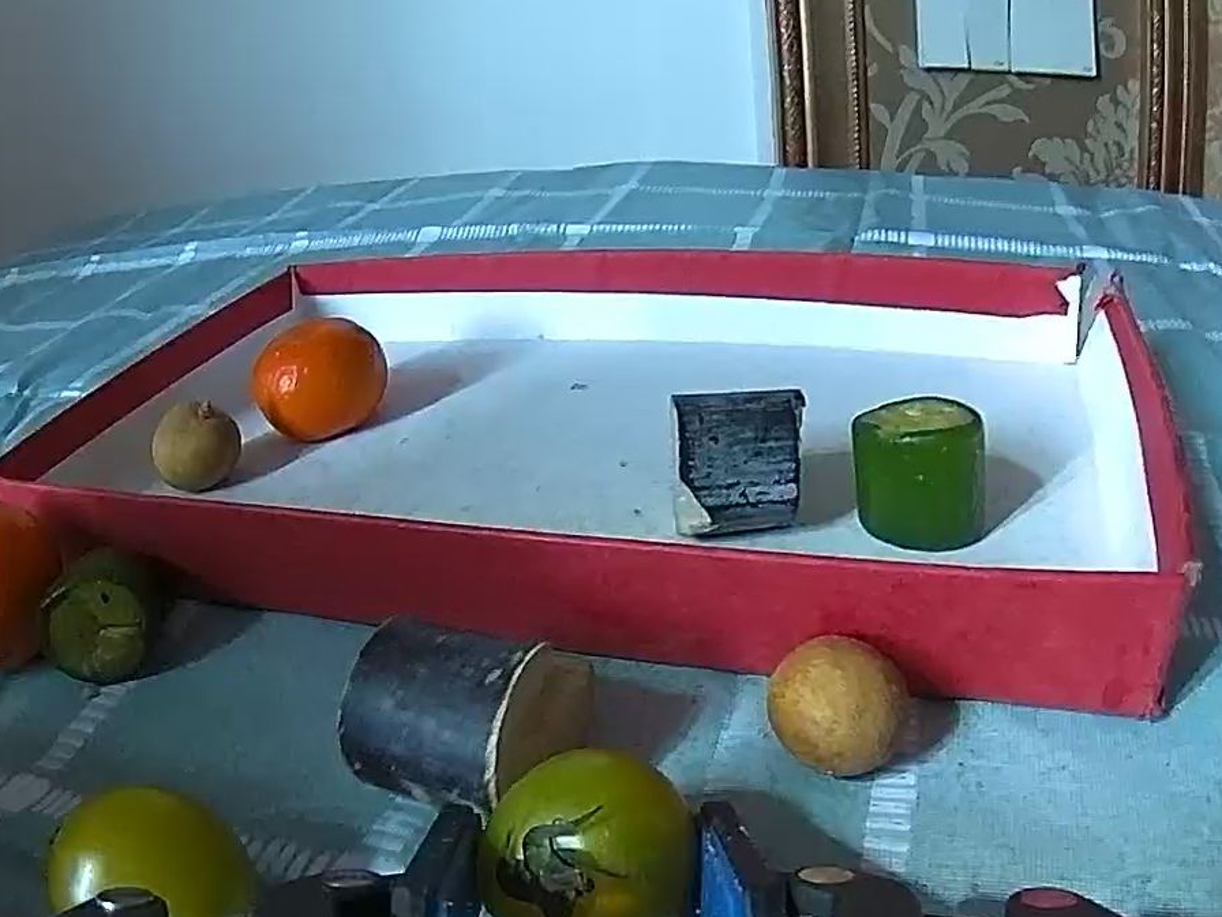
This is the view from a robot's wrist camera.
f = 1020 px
How wide do my fingers need to spread to hold the small tan fruit at (x=833, y=697)?
1) 4.4 in 2) 1.0 in 3) 0.5 in 4) 2.1 in
Answer: 2
